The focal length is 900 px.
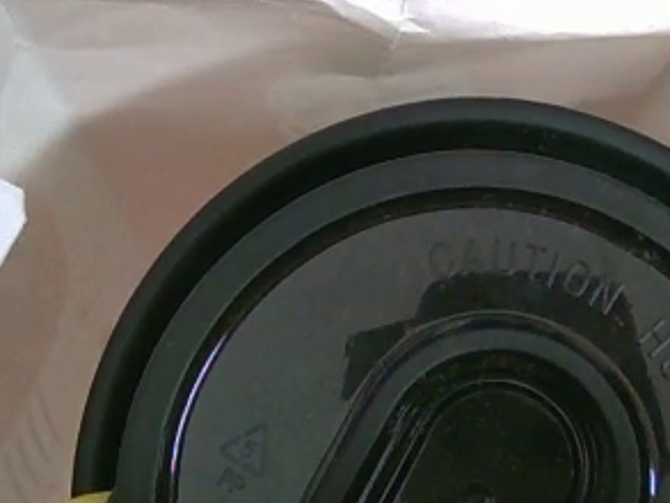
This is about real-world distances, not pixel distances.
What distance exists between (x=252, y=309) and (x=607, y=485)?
0.039 meters

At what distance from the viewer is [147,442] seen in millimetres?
92

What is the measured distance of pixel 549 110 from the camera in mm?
96

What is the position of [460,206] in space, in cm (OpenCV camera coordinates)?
(1.3, -0.5, 9.4)

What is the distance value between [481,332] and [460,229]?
1.1 centimetres

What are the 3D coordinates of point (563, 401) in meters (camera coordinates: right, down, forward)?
(0.023, 0.015, 0.087)

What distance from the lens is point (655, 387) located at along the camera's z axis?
8.7 centimetres

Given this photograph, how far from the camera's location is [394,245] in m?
0.093

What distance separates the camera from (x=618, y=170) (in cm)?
9.5

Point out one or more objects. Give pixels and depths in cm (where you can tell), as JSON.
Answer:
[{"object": "takeout coffee", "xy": [476, 467], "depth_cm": 8.8}, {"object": "red bag", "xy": [419, 10]}]

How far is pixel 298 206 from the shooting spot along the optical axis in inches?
3.77

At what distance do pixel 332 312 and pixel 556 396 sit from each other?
0.024 m

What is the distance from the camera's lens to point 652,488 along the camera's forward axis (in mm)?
85

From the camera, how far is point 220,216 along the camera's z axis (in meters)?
0.101
